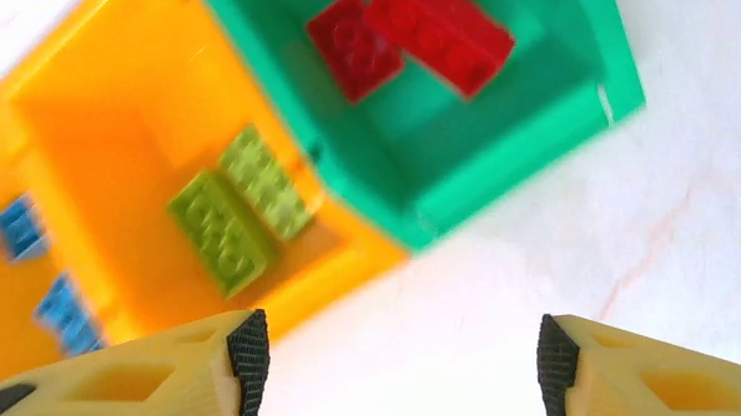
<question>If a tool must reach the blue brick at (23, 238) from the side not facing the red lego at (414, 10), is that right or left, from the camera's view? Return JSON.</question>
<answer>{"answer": "left"}</answer>
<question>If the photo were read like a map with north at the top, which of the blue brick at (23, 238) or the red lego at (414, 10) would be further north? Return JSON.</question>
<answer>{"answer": "the red lego"}</answer>
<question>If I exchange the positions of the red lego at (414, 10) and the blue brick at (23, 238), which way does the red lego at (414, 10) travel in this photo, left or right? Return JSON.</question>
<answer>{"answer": "left"}</answer>
